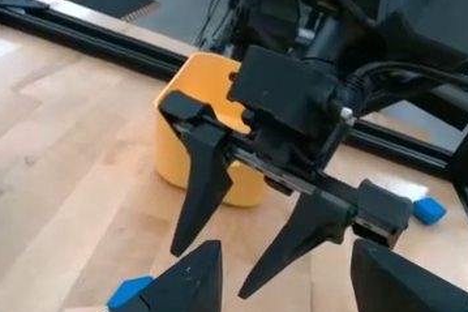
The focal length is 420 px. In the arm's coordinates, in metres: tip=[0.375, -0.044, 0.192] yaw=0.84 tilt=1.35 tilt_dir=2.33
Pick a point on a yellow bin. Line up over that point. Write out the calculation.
Yellow bin: pixel (204, 77)
Spot straight below the gripper: below the picture
Offset right in the picture ≈ -0.030 m
Offset up in the picture ≈ 0.431 m
Picture right, in the arm's axes = (cos(yaw), sin(yaw)) = (cos(0.84), sin(0.84)) = (0.667, 0.745)
Picture up, in the arm's axes = (-sin(yaw), cos(yaw)) = (-0.745, 0.667)
Move = offset right · picture right + offset up · picture up = -0.030 · (0.667, 0.745) + 0.431 · (-0.745, 0.667) = (-0.341, 0.265) m
Target = tip + move = (0.375, -0.044) + (-0.341, 0.265) = (0.034, 0.221) m
Length of the move = √((-0.341)² + 0.265²) = 0.432 m
Lined up before the move (within 0.02 m)? 0.432 ≥ 0.02, so no
